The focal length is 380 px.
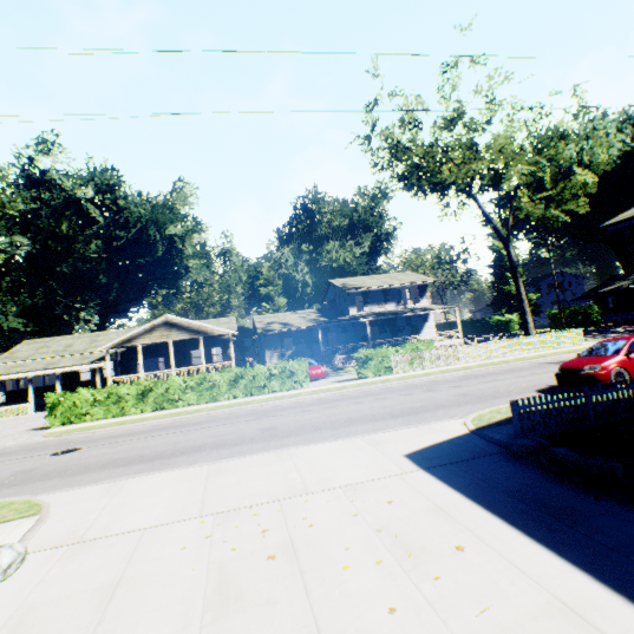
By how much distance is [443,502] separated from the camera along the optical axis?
6675 mm

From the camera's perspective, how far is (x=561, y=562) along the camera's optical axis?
4.78 m

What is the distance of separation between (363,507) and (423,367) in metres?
19.7

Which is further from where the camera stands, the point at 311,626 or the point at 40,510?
the point at 40,510

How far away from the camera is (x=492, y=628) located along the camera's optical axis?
3.91 metres

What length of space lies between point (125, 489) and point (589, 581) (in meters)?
9.10

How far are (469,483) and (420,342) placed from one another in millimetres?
19342

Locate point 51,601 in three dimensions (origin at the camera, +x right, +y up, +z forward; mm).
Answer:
(-3608, -3852, 5146)

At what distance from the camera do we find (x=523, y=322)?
1155 inches

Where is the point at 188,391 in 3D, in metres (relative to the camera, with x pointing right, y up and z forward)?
(-7.62, -4.37, 22.21)

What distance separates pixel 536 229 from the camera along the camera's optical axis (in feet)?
253

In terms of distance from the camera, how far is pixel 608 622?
12.6 ft

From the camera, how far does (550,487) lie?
22.2ft

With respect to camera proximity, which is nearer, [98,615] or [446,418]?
[98,615]

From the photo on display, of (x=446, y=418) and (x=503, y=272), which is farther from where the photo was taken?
(x=503, y=272)

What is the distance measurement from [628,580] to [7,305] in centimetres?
6734

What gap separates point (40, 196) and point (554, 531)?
70.1 metres

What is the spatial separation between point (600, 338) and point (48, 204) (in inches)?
2770

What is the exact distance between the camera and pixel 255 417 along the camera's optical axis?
1660 cm

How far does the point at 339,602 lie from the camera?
451cm

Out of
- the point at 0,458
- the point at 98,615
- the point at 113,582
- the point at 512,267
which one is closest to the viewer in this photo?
the point at 98,615

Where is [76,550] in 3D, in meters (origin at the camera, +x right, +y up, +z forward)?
(-4.13, -4.00, 6.48)

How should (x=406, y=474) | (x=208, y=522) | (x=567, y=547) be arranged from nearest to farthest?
1. (x=567, y=547)
2. (x=208, y=522)
3. (x=406, y=474)
